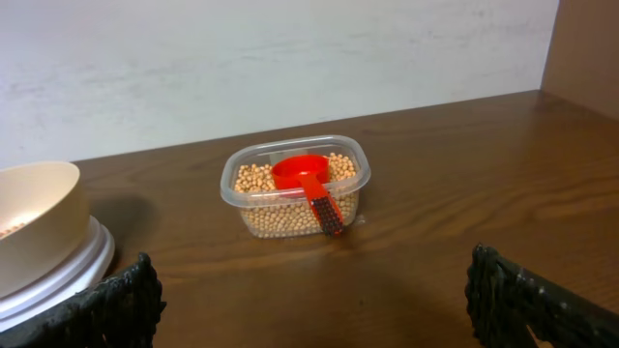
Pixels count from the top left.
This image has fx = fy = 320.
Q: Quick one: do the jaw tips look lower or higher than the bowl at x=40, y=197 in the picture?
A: lower
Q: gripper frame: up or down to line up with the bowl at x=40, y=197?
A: down
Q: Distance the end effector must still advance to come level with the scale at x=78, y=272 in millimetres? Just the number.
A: 164
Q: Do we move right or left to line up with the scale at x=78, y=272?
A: left
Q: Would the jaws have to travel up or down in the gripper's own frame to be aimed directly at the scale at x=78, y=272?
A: down
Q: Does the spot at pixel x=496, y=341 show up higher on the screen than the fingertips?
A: no
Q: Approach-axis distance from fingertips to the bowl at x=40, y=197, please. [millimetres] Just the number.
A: 240
